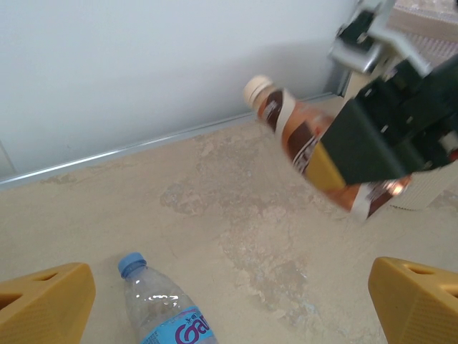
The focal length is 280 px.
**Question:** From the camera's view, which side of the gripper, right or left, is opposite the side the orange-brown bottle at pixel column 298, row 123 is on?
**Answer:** left

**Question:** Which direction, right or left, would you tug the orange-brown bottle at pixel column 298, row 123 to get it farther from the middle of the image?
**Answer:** right

